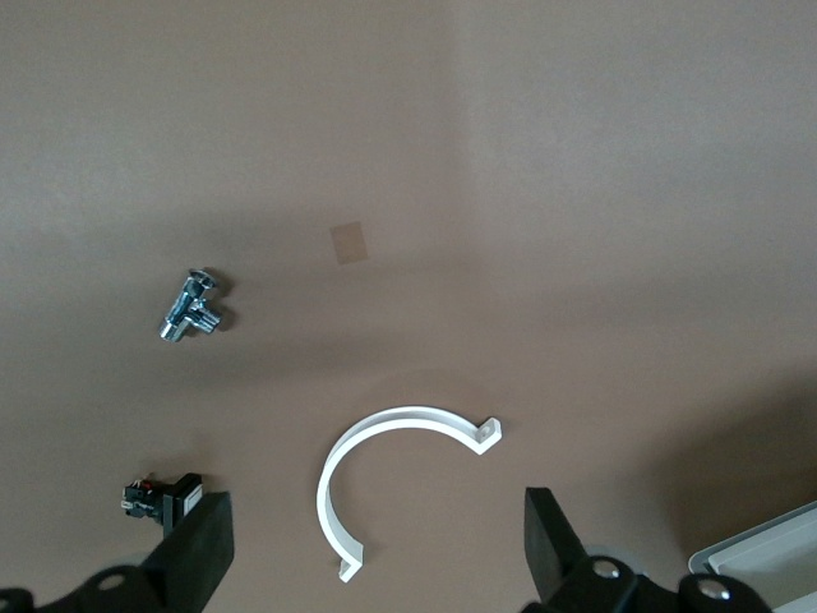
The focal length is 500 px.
<question>By how much, and which way, is the white curved clip located at (427, 418) off to the side of the gripper (mm)?</question>
<answer>22 to the right</answer>
<question>Is the white curved clip located at (427, 418) still farther away than 100 mm along the line the tool tip is pointing? True or false?</question>
<answer>True</answer>
